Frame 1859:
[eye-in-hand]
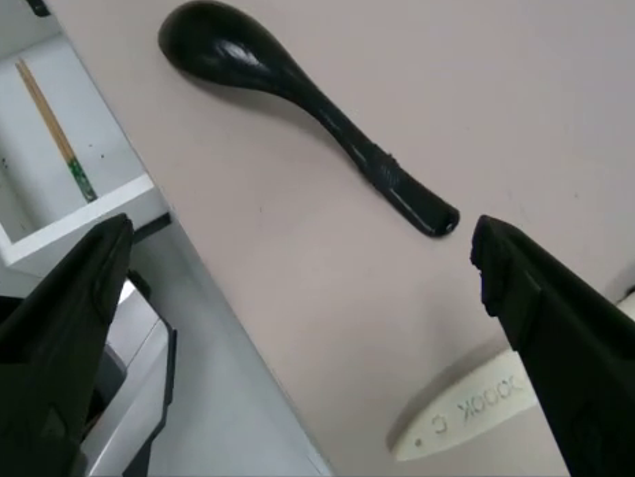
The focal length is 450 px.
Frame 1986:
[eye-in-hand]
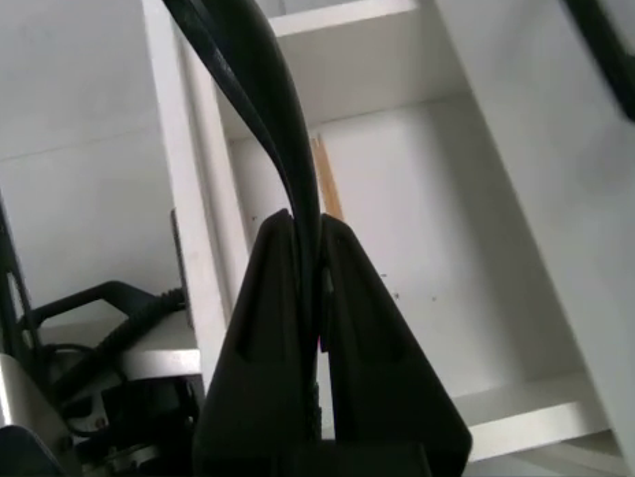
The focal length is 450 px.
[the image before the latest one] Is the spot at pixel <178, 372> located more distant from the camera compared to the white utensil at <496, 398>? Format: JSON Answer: {"estimate": true}
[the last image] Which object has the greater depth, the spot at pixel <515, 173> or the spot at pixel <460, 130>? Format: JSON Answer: {"estimate": "spot at pixel <460, 130>"}
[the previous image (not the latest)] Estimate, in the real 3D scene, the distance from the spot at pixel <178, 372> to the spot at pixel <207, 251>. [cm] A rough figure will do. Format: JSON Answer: {"estimate_cm": 80}
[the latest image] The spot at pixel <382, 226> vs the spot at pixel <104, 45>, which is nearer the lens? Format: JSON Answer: {"estimate": "spot at pixel <382, 226>"}
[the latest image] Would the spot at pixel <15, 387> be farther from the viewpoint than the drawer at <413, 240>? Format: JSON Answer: {"estimate": false}
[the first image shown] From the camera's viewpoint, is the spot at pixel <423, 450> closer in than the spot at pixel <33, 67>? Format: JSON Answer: {"estimate": true}
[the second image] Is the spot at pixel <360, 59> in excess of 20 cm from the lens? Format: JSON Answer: {"estimate": true}
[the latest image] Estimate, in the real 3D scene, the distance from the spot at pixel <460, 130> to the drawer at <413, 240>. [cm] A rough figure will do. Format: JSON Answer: {"estimate_cm": 12}
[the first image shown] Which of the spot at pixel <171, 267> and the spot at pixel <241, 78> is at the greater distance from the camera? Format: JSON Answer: {"estimate": "spot at pixel <171, 267>"}
